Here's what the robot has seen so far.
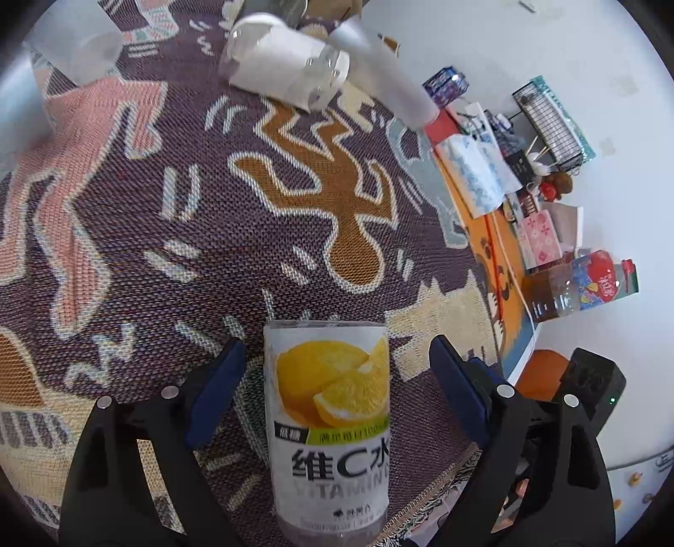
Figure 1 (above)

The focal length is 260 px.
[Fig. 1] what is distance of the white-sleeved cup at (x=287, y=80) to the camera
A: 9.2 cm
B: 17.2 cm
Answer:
B
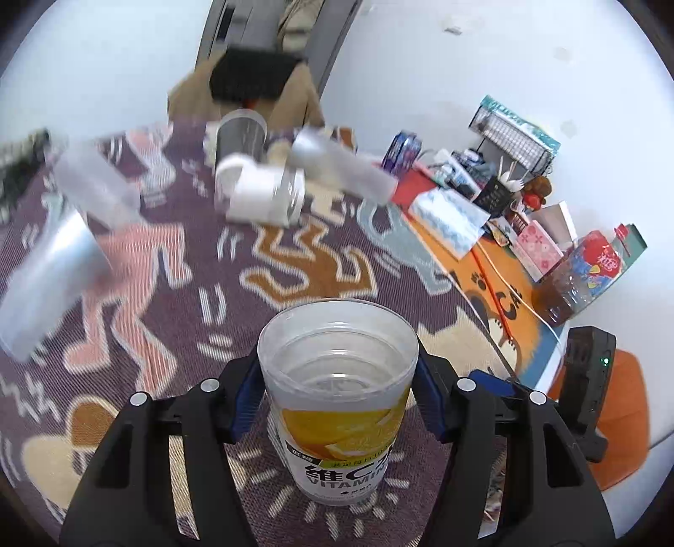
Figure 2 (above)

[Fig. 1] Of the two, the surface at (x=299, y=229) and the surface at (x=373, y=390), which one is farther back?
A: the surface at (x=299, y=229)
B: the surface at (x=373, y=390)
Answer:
A
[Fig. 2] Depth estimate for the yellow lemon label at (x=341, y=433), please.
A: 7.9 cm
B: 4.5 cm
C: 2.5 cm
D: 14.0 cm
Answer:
A
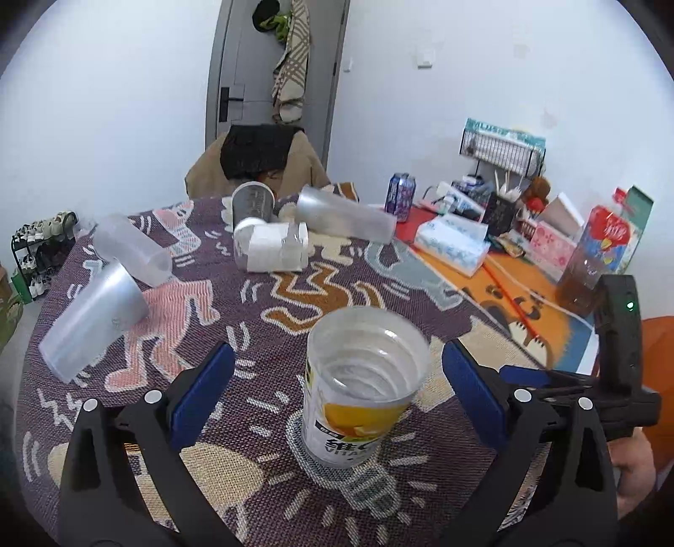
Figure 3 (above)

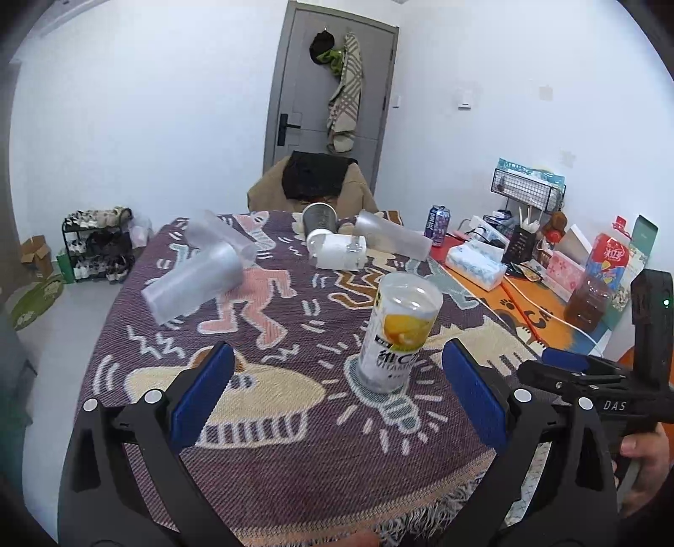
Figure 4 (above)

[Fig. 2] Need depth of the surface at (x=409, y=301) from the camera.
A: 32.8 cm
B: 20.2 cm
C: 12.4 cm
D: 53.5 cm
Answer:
A
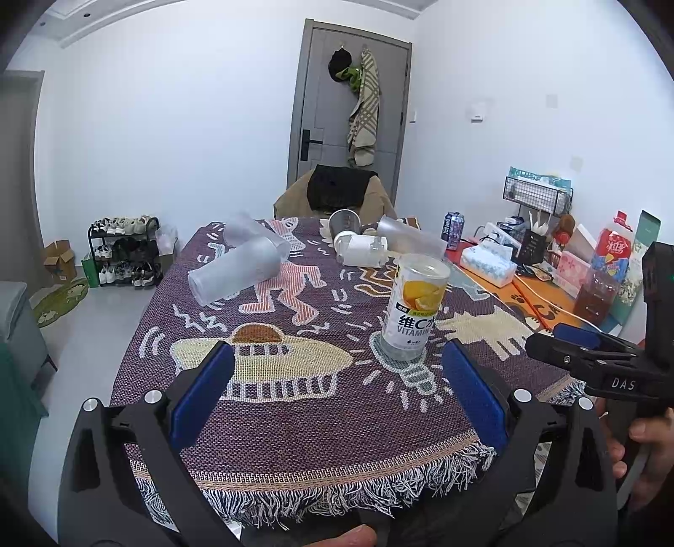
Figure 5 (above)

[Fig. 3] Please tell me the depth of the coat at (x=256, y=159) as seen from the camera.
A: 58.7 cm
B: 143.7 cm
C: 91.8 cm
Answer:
C
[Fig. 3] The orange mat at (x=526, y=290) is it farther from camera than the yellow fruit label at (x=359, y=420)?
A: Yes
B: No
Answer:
A
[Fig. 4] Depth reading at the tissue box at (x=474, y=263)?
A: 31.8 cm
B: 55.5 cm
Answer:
B
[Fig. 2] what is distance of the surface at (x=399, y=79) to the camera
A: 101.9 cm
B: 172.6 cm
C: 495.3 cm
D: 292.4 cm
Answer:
A
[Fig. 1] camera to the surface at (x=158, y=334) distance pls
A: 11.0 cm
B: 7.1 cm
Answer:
A
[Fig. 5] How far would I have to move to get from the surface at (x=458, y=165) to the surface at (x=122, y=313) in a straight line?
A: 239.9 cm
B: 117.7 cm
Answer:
A
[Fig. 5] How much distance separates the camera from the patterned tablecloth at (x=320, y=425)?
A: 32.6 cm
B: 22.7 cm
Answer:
B
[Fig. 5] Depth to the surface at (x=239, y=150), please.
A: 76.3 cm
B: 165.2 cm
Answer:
B
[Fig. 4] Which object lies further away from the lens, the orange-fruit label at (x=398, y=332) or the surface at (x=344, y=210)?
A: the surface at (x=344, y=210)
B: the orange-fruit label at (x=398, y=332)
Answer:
A
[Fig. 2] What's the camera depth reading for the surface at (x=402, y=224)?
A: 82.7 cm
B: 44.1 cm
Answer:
B
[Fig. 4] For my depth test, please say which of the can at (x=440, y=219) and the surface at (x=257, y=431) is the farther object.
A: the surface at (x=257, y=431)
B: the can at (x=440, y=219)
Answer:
B
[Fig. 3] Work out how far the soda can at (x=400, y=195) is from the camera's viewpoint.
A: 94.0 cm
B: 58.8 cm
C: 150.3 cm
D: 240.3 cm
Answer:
B
